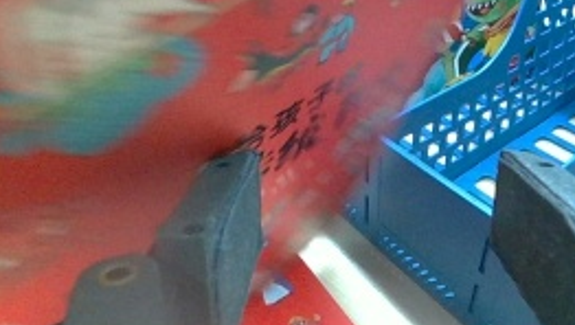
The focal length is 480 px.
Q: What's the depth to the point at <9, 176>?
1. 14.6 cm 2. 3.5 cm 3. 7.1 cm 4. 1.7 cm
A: 3
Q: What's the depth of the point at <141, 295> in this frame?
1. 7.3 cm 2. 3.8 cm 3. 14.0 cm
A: 1
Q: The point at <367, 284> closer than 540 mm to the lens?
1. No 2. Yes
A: 2
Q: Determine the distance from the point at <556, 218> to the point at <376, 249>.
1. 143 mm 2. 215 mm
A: 2
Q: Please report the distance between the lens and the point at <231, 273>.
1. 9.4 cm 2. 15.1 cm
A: 1
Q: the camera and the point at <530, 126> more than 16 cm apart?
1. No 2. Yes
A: 2
